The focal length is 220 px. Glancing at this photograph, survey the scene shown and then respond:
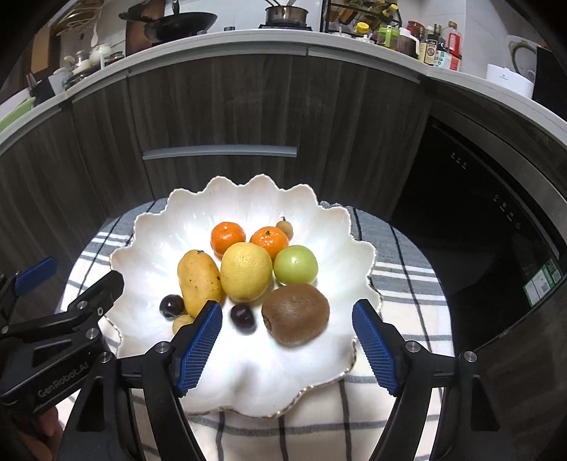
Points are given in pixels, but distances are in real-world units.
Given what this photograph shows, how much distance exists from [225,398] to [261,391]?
0.031 metres

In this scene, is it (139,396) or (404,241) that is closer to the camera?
(139,396)

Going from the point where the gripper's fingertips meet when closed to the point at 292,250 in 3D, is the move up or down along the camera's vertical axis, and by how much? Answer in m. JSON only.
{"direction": "up", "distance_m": 0.030}

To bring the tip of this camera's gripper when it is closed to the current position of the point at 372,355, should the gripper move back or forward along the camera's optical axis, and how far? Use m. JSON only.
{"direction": "back", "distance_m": 0.044}

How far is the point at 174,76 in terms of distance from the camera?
45.1 centimetres

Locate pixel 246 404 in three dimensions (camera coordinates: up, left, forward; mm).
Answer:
(-114, 29, 123)

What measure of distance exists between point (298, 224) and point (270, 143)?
471 millimetres

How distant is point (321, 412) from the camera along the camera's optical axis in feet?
0.528

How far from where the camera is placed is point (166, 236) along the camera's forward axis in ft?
0.827

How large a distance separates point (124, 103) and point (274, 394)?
0.887 m

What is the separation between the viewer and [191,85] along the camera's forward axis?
1.593 ft

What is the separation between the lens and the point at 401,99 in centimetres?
49.5

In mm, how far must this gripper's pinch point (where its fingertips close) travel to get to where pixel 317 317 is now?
65

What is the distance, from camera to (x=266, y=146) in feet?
2.153

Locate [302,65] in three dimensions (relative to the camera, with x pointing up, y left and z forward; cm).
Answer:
(49.6, -4.2, 45.5)

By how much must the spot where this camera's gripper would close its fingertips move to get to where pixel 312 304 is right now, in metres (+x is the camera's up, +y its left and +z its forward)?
(-0.016, -0.021, 0.055)

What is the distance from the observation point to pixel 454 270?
43.3cm

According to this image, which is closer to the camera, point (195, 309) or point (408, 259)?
point (195, 309)

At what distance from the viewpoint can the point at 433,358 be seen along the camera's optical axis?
6.3 cm

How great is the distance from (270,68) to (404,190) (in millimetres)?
600

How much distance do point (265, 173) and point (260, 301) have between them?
0.582 metres

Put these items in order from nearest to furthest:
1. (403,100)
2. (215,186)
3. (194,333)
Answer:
(194,333), (215,186), (403,100)

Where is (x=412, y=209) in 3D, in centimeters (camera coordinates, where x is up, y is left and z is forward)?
(11.6, -42.2, 64.4)

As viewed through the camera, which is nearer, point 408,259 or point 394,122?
point 408,259

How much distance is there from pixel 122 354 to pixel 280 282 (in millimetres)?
173

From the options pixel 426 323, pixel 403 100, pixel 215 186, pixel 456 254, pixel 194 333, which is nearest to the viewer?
pixel 194 333

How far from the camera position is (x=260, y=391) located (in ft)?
0.498
